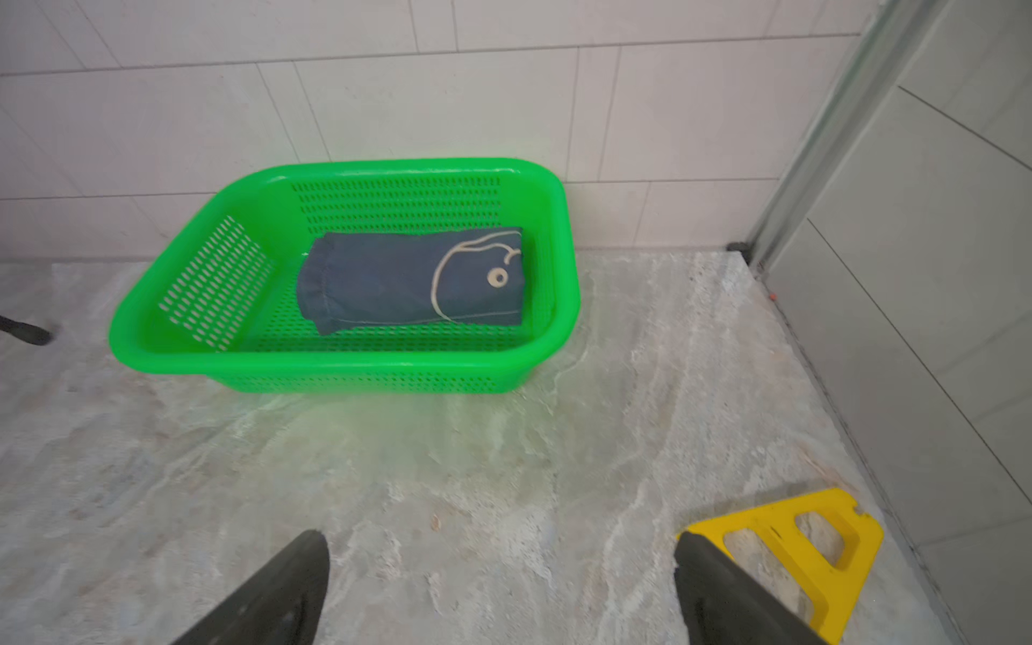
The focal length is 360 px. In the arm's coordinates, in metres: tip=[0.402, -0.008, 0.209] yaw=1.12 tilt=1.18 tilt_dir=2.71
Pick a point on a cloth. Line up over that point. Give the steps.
Cloth: pixel (371, 278)
Where the gripper would land: (522, 620)
Offset right in the image ≈ -0.148 m
Offset up in the image ≈ 0.260 m
Image right, in the arm's axes = (cos(yaw), sin(yaw)) = (cos(1.12), sin(1.12)) = (0.436, 0.900)
Image up, in the arm's axes = (-sin(yaw), cos(yaw)) = (-0.900, 0.436)
Move = offset right × image right + offset up × image up = -0.148 × (0.436, 0.900) + 0.260 × (-0.900, 0.436) = (-0.299, -0.020) m
New position = tip + move = (0.402, -0.008) + (-0.299, -0.020) = (0.103, -0.028) m
Length of the move = √((-0.299)² + (-0.020)²) = 0.300 m
Lined up before moving (within 0.02 m)? 0.300 ≥ 0.02, so no
